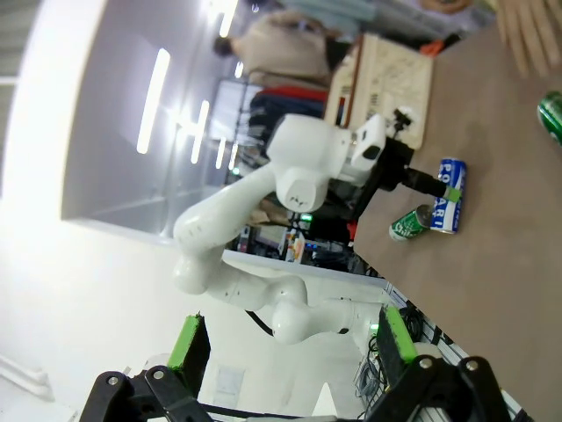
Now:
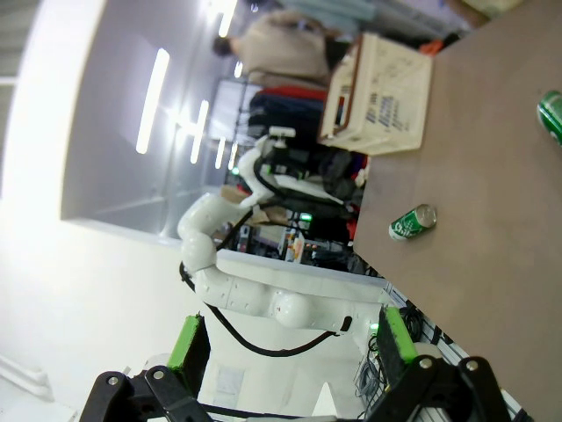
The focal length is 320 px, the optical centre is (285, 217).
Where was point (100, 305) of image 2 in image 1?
[100, 305]
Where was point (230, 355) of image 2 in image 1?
[230, 355]
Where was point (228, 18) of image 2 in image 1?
[229, 19]
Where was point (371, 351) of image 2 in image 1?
[371, 351]
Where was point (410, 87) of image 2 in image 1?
[411, 88]
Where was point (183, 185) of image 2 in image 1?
[183, 185]
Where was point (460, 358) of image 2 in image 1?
[460, 358]
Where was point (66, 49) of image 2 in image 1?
[66, 49]
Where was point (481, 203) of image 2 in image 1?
[481, 204]
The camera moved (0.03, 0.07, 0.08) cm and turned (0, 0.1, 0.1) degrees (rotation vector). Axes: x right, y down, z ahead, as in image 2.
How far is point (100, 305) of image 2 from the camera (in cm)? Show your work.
Match in image 1: (100, 305)
Lens distortion: too large to triangulate
Estimated depth: about 160.7 cm
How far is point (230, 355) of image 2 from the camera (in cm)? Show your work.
Match in image 1: (230, 355)
Lens distortion: too large to triangulate
Estimated depth: about 167.6 cm
